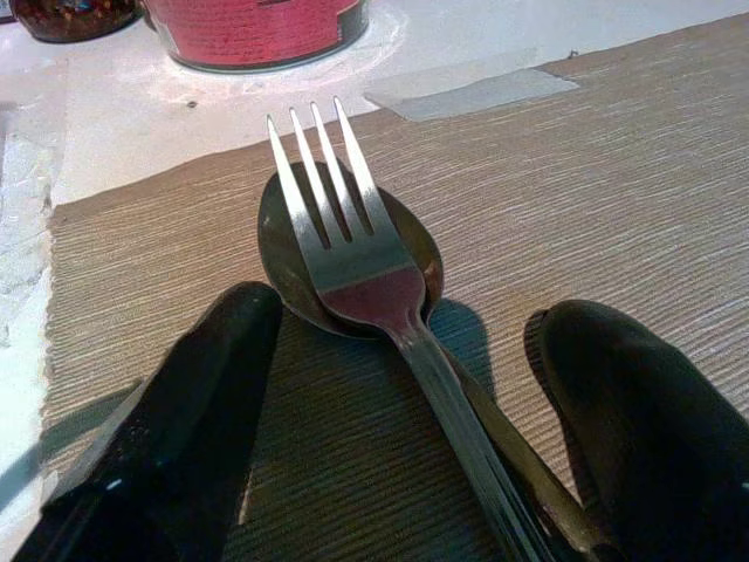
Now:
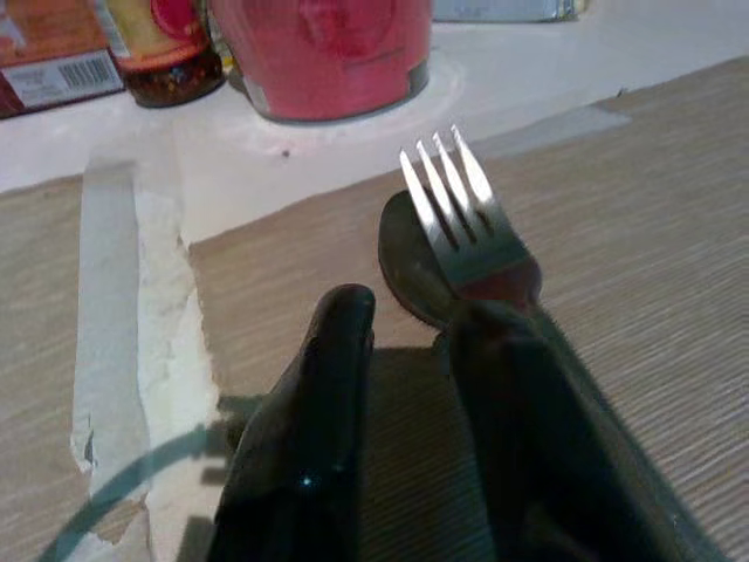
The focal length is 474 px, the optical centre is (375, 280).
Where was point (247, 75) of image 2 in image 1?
[152, 10]
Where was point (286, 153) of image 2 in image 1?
[192, 104]
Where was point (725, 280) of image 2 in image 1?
[651, 275]
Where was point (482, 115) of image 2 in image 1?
[418, 71]
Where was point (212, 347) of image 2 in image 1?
[53, 332]
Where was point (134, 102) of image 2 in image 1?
[27, 34]
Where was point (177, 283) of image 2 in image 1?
[33, 254]
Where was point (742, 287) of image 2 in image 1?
[669, 284]
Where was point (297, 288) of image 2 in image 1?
[170, 264]
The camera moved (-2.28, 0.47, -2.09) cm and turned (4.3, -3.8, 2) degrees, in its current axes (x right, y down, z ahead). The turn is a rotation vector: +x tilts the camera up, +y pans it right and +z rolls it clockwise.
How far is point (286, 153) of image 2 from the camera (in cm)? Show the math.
Match in image 1: (192, 104)
Lens distortion: small
Corrected for the turn = (192, 104) rotated by (-4.3, 3.8, -2) degrees = (226, 153)
Parallax in x = 226 - 286 = -60 px
Pixels from centre = 226 - 375 = -149 px
Depth = (focal length * move right - pixels from centre * move ahead) / parallax = (474 * (-2.28) - (-149) * (-2.09)) / (-60) = (-1080.72 - 311.41) / (-60) = -1392.13 / (-60) = 23.2 cm
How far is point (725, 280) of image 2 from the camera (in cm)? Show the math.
Match in image 1: (651, 275)
Lens distortion: small
Corrected for the turn = (651, 275) rotated by (-4.3, 3.8, -2) degrees = (696, 301)
Parallax in x = 696 - 725 = -29 px
Pixels from centre = 696 - 375 = 321 px
Depth = (focal length * move right - pixels from centre * move ahead) / parallax = (474 * (-2.28) - 321 * (-2.09)) / (-29) = (-1080.72 - (-670.89)) / (-29) = -409.83 / (-29) = 14.1 cm
